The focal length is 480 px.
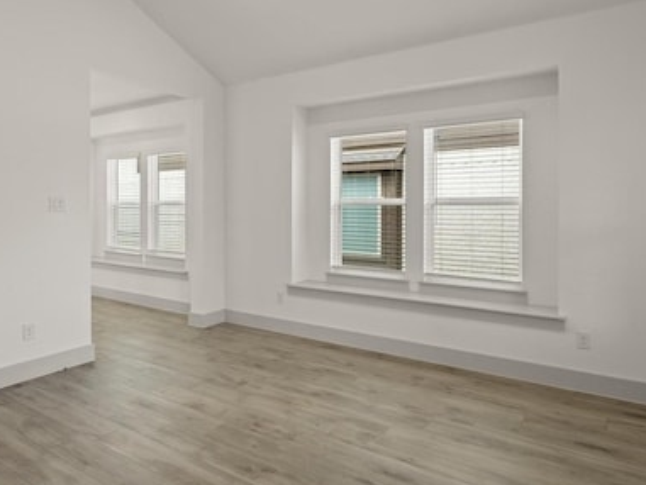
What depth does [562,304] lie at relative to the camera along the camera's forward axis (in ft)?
11.1

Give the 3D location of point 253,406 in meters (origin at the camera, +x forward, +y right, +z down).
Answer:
(3.26, -0.44, 1.06)

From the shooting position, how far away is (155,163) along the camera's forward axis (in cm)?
653

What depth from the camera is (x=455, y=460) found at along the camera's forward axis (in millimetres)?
2510

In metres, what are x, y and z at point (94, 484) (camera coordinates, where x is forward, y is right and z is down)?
(2.40, -1.05, 1.11)

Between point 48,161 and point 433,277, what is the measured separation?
3.33 m

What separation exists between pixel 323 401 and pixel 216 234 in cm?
260

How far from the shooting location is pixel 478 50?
3597 mm

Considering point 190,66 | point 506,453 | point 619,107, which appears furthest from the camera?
point 190,66

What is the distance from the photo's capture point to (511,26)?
3.42m

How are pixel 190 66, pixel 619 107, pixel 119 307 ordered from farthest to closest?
pixel 119 307 → pixel 190 66 → pixel 619 107

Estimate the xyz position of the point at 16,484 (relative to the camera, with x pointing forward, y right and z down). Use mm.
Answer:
(2426, -1417, 1114)

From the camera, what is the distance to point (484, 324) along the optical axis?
376 cm

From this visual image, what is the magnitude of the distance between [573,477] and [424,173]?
264 cm

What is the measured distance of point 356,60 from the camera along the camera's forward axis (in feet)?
14.1

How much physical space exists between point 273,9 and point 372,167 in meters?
1.68

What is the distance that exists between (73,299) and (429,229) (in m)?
3.09

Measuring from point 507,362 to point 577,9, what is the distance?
103 inches

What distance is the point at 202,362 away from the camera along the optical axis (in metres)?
4.17

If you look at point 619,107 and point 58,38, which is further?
point 58,38

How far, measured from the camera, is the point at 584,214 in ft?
10.6

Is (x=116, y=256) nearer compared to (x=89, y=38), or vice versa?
(x=89, y=38)
